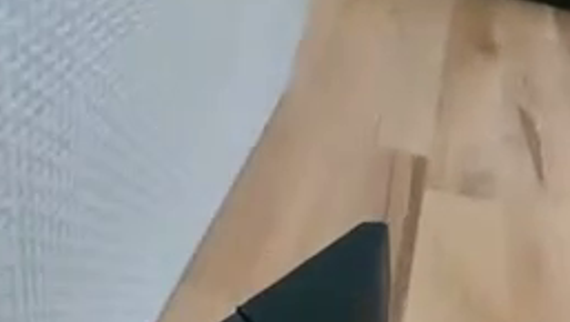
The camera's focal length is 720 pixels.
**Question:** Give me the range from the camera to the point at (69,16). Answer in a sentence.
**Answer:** Judging by eye, the point at (69,16) is 0.138 m from the camera.

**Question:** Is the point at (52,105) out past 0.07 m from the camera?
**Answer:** yes

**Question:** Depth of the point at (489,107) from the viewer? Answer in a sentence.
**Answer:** The point at (489,107) is at a depth of 0.468 m.

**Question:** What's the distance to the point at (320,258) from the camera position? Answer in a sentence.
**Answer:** The point at (320,258) has a depth from the camera of 0.090 m.

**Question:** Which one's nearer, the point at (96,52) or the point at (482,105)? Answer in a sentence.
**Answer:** From the camera's viewpoint, the closer of the point at (96,52) and the point at (482,105) is the point at (96,52).

